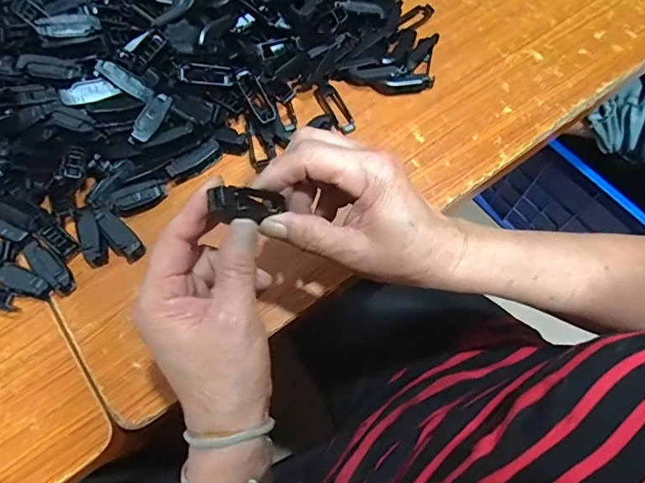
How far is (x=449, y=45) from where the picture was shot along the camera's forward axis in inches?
18.63

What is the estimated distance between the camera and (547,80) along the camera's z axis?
0.453 metres

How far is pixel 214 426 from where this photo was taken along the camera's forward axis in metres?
0.254

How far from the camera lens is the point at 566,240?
31.3cm

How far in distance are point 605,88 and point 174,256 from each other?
42.8cm

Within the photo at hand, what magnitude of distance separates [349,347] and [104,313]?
23.1 centimetres

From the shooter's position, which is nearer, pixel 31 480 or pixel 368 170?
pixel 368 170

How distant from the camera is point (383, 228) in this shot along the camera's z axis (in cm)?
27.3

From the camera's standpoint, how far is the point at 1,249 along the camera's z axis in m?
0.377

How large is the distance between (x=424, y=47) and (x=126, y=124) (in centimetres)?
28.7

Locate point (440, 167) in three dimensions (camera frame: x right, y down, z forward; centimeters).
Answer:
(10.6, -6.6, 42.0)

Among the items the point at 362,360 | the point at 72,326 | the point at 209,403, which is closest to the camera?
the point at 209,403

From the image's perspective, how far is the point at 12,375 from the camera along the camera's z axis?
35.7 centimetres

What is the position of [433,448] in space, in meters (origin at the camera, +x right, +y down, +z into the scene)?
(0.070, 0.131, 0.300)

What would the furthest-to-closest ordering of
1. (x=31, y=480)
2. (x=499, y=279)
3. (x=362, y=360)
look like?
1. (x=362, y=360)
2. (x=31, y=480)
3. (x=499, y=279)

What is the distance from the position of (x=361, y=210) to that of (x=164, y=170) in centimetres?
20.4

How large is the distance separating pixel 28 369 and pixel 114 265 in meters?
0.096

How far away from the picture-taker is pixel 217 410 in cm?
25.4

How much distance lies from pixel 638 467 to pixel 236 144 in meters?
0.357

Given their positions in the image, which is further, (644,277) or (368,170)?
(644,277)

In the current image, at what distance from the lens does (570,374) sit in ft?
0.788

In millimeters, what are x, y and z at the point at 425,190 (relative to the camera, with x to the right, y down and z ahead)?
(91, -45, 414)

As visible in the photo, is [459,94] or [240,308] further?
[459,94]
